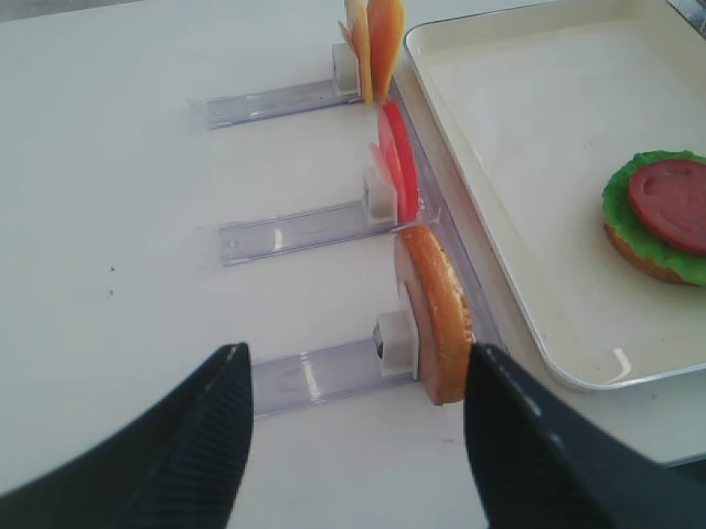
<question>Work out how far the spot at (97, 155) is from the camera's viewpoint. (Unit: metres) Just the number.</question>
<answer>0.458</answer>
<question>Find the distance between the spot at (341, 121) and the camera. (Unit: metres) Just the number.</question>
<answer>0.467</answer>
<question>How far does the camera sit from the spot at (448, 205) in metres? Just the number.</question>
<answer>0.405</answer>
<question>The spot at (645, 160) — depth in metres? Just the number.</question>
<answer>0.390</answer>
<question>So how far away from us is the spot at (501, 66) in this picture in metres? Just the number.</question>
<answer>0.496</answer>
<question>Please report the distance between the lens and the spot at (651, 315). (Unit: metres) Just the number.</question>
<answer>0.344</answer>
